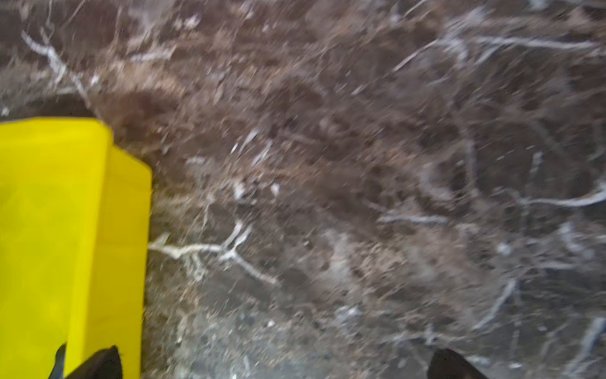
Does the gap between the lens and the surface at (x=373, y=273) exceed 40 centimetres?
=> No
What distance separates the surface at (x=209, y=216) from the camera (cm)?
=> 24.4 centimetres
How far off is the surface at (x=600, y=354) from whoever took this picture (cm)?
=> 21.2 centimetres
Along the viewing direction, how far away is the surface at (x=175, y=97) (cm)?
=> 26.7 centimetres
